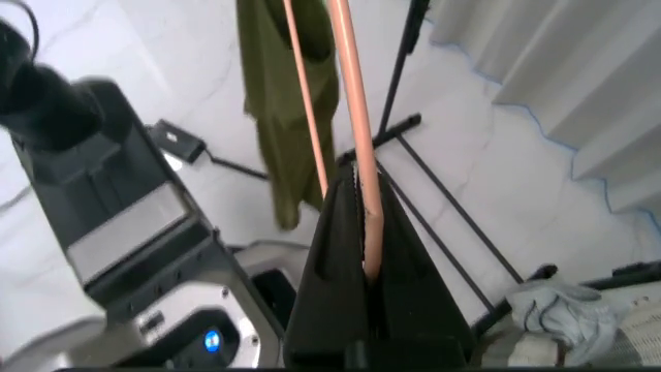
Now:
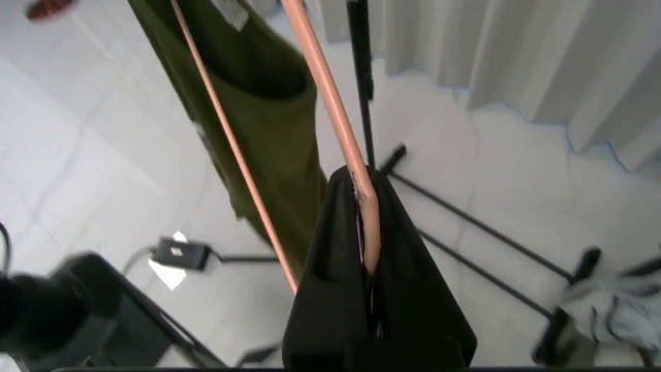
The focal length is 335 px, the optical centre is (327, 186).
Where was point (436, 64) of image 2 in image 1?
[480, 49]
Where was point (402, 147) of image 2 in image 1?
[418, 116]
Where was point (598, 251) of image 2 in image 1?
[554, 269]
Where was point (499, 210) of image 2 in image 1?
[483, 205]
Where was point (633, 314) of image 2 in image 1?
[566, 314]
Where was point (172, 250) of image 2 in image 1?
[168, 135]
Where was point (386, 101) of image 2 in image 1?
[419, 70]
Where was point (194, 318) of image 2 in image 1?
hidden
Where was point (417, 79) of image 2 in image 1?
[457, 57]
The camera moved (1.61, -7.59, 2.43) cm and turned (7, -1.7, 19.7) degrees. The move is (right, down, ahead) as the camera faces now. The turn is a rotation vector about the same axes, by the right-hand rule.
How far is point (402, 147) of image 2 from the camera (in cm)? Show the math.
In image 1: (418, 116)
Lens distortion: small
Without the rotation = (418, 116) rotated by (-7, 1.7, -19.7) degrees = (405, 129)
Disparity in y = 129 - 147 = -18 px
Pixels from centre = 129 - 186 = -57 px
Depth = (focal length * move down - pixels from centre * move ahead) / disparity = (335 * (-7.59) - (-57) * 2.43) / (-18) = (-2542.65 - (-138.51)) / (-18) = -2404.14 / (-18) = 133.6 cm
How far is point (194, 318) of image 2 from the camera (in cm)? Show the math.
In image 1: hidden, so can't triangulate
Depth by eye ~ 116.7 cm
